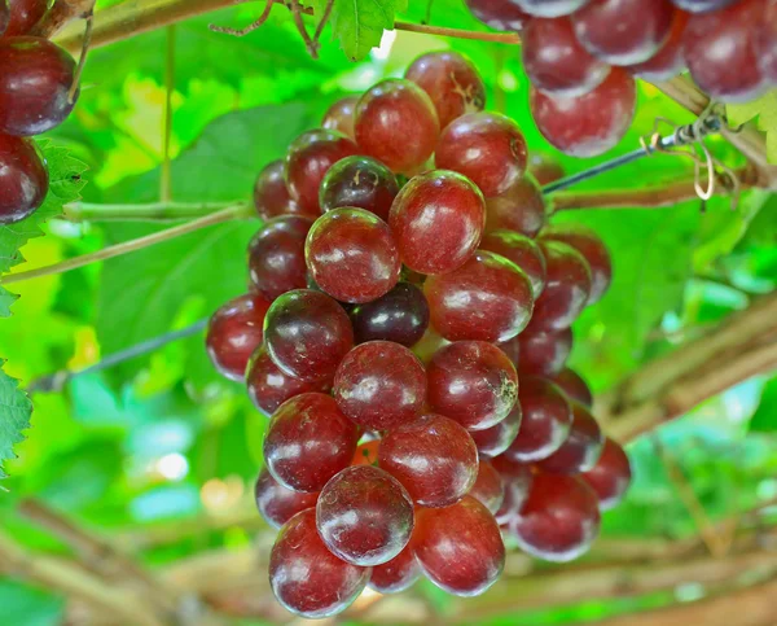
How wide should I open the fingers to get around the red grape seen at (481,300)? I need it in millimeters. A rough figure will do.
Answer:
21 millimetres
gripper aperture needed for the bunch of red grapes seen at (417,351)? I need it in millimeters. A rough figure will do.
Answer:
87 millimetres
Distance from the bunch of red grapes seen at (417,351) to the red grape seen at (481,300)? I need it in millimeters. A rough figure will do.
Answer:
24 millimetres
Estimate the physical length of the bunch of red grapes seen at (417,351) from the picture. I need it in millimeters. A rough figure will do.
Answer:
125 millimetres
